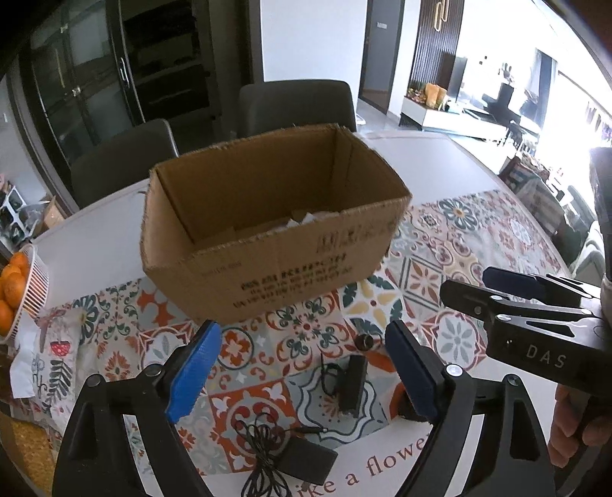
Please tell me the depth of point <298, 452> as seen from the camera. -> around 17.3 cm
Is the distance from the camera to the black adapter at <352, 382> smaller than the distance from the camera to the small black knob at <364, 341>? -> yes
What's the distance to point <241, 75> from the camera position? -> around 107.9 cm
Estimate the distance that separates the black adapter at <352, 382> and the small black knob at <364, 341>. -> around 5.8 cm
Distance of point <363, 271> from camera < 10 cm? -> no
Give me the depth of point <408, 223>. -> around 37.8 cm
